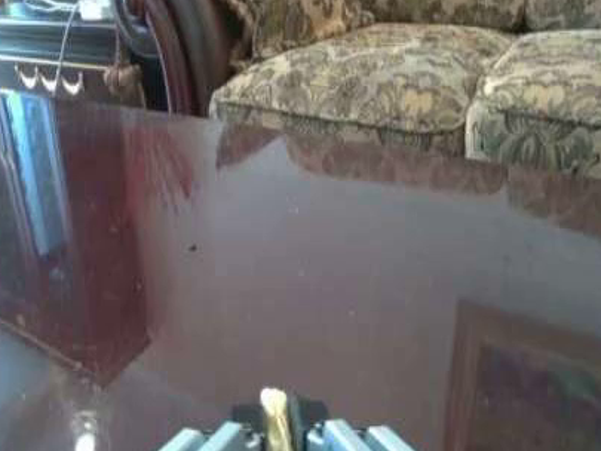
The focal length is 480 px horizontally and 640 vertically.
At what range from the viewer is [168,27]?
109.9 centimetres

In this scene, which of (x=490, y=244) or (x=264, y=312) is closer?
(x=264, y=312)

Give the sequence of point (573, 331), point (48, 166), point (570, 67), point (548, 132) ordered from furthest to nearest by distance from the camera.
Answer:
point (570, 67) > point (548, 132) > point (48, 166) > point (573, 331)

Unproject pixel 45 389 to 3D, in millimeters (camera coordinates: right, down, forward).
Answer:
(-138, 66, 242)

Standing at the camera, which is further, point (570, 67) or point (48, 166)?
point (570, 67)

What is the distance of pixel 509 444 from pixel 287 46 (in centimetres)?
101.9

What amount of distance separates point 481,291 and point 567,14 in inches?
44.29

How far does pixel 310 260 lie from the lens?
0.342 meters

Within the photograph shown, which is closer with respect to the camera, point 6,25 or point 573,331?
point 573,331

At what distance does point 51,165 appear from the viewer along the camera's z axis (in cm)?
49.1

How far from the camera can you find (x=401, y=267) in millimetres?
334

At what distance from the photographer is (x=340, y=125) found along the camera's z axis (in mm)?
909

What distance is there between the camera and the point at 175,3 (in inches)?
42.58

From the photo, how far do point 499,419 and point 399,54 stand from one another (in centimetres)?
86.4

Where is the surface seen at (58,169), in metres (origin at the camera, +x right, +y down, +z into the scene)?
(-0.254, -0.045, 0.481)

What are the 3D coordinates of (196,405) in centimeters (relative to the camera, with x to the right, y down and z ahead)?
(-5.3, 6.8, 23.6)

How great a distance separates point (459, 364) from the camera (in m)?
0.258

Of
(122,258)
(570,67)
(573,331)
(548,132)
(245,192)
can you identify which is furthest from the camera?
(570,67)

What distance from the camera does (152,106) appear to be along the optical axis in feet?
4.241

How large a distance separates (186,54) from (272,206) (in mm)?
791

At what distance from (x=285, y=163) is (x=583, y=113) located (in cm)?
50.0

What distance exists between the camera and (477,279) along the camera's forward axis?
318 millimetres

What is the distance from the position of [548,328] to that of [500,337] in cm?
2.8
